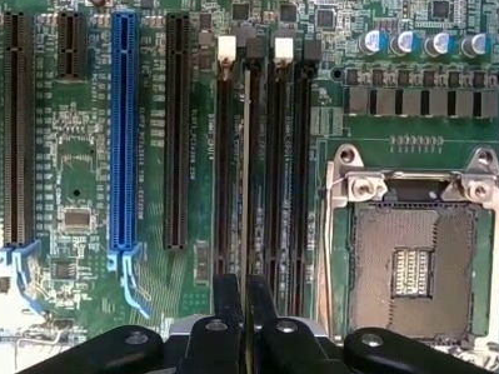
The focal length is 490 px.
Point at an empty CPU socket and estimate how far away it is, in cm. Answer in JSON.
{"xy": [415, 264], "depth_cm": 19.9}
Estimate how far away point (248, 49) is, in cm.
17.5
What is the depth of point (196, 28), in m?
0.19
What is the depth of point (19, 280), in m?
0.18
